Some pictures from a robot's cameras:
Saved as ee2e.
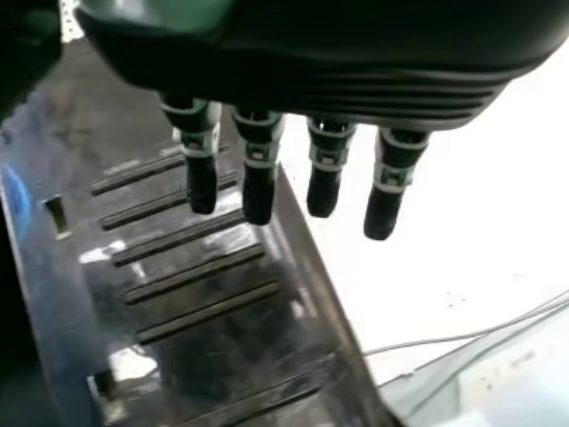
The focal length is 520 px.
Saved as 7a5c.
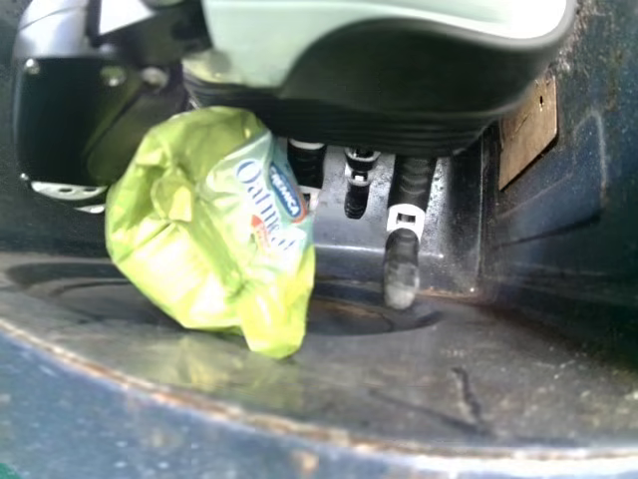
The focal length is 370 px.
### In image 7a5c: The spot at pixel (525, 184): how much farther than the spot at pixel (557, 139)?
4.6 cm

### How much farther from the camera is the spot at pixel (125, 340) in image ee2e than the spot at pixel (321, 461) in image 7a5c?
17.2 cm

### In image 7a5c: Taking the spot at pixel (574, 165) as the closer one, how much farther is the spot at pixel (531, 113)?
5.1 cm

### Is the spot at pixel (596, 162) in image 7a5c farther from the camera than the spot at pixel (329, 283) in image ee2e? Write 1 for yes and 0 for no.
0

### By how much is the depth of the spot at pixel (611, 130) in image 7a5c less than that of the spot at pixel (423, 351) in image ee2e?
60.8 cm

